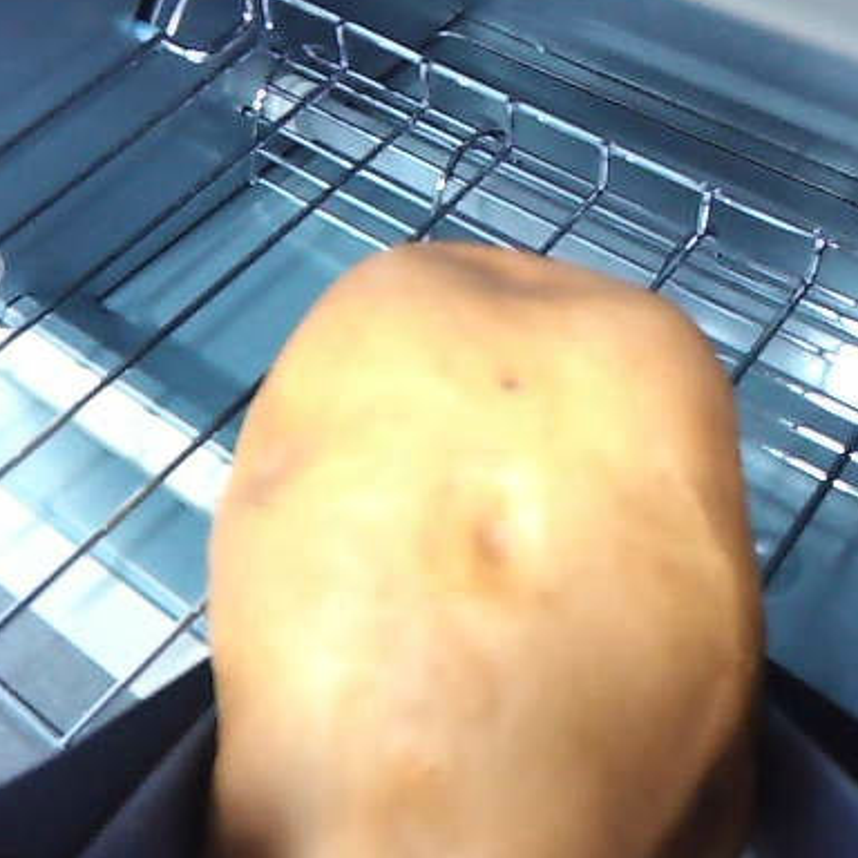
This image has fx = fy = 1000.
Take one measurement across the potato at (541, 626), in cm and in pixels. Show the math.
Actual span ~ 5.1 cm
Edges: (211, 620), (761, 631)
Apparent span = sqrt((761 - 211)**2 + (631 - 620)**2) = 550 px
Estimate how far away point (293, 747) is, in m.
0.083
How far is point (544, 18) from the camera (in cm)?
32.8
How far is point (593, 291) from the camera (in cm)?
10.3
